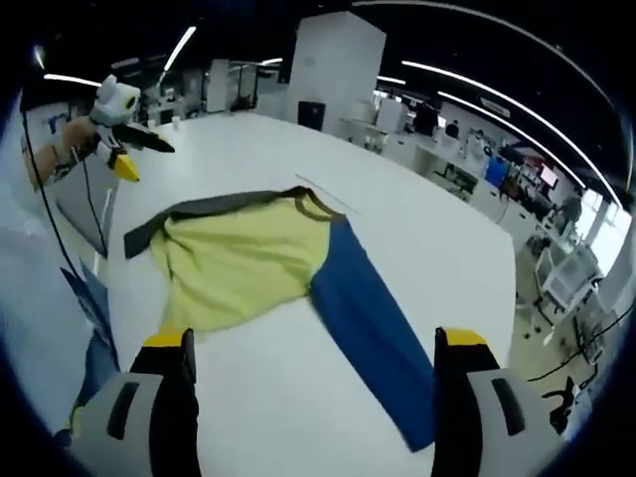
dist the spot at pixel (339, 417) to the spot at pixel (489, 197) (feet)? Roughly is fine.
7
How far is the spot at pixel (349, 195) from the spot at pixel (145, 264) (feet)? Roughly is fine.
2
does the spot at pixel (489, 197) exceed 3 ft in distance from the camera
True or false?
true
the spot at pixel (339, 417) further than 1 ft from cam
True or false?
false
